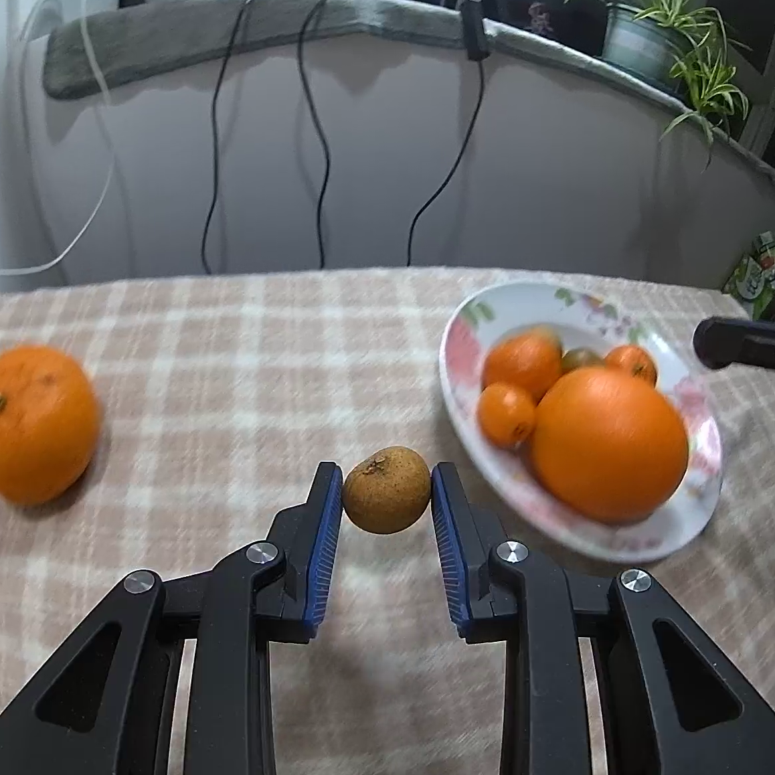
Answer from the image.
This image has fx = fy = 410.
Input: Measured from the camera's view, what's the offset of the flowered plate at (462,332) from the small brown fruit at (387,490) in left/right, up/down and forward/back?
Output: Right 0.039 m, up 0.053 m and forward 0.096 m
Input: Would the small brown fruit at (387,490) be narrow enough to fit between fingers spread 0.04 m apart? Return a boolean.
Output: True
